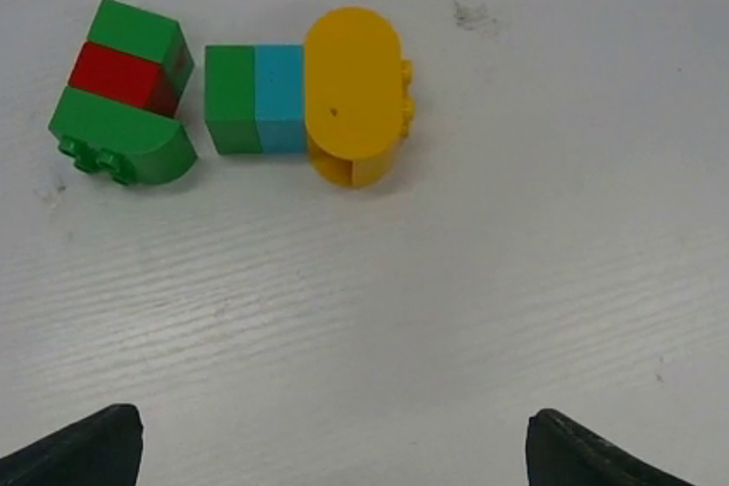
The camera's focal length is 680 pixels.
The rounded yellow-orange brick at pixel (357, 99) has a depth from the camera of 26 centimetres.
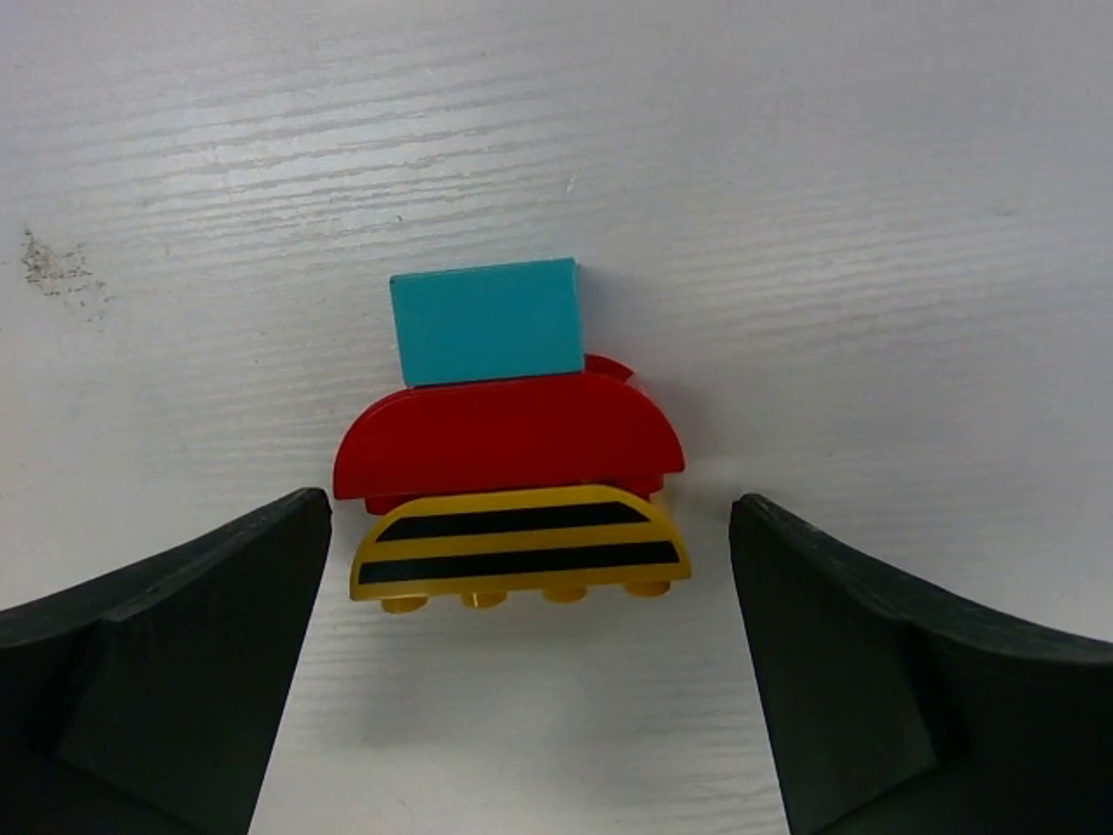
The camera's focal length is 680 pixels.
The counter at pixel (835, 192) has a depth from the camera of 13 centimetres.
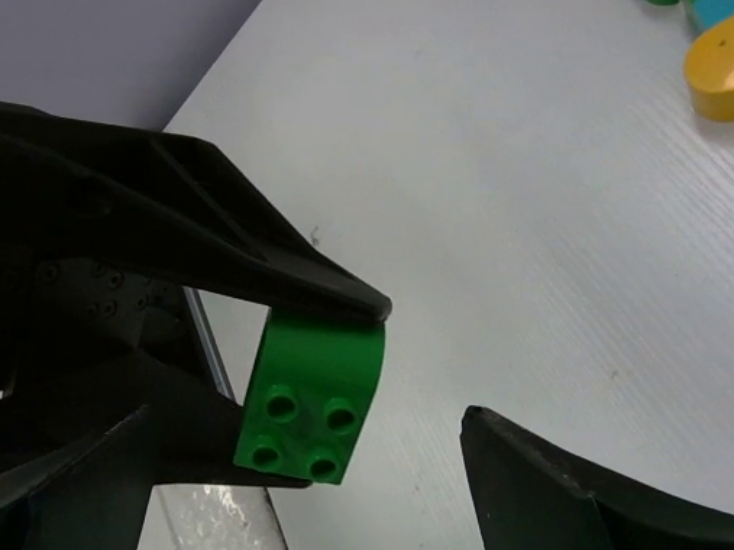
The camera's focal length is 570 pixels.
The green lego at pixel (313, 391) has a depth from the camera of 15 centimetres.
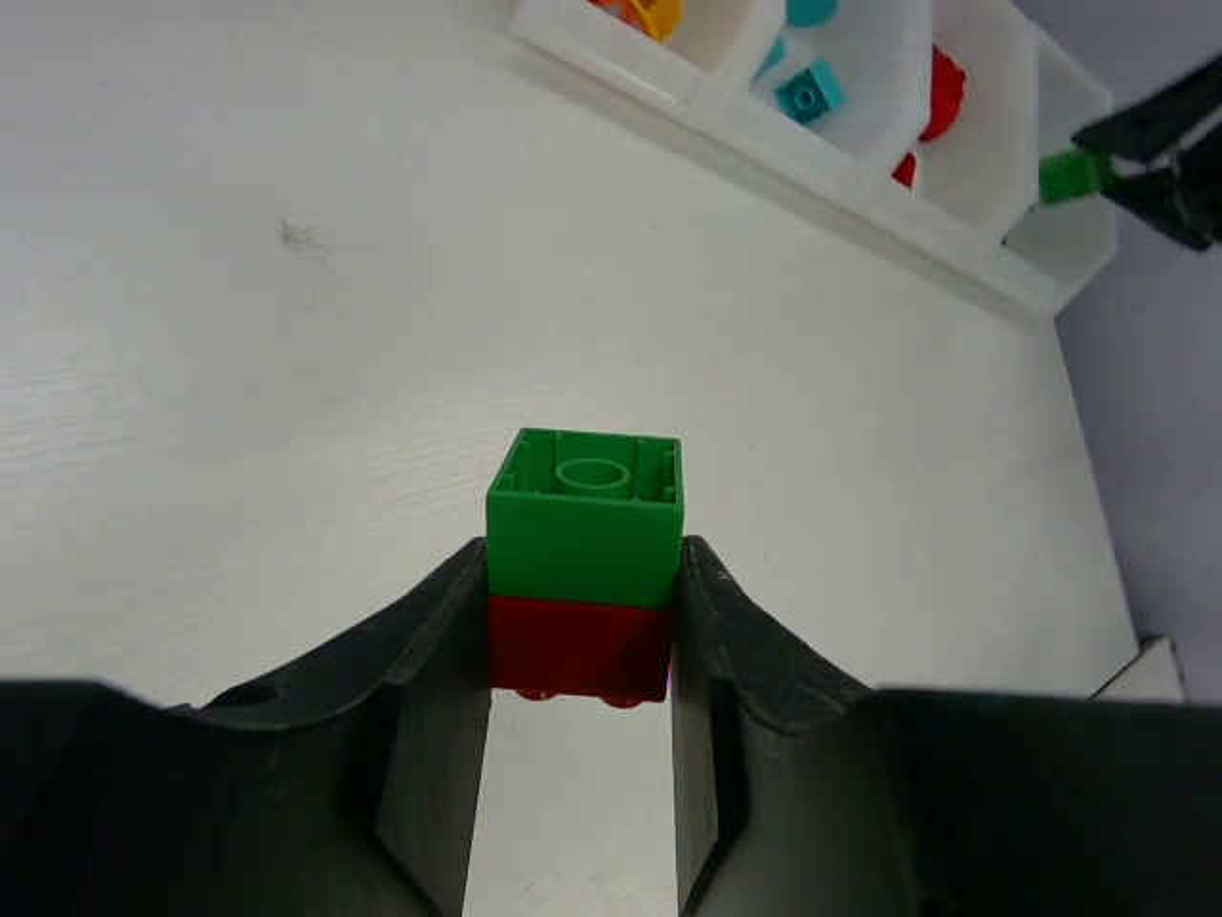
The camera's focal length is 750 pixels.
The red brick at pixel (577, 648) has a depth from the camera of 13 centimetres.
